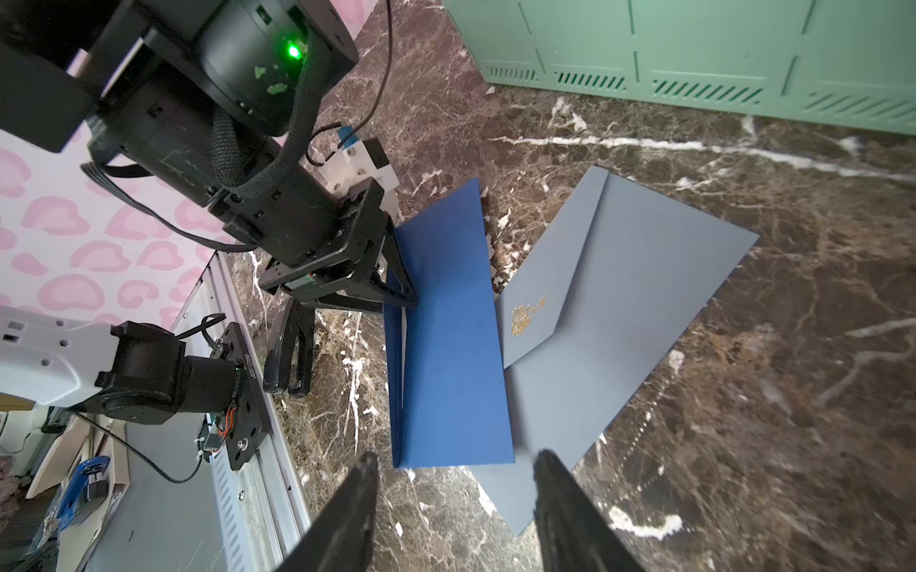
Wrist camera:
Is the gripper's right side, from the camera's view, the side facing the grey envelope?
Yes.
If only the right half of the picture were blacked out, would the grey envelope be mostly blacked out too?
Yes.
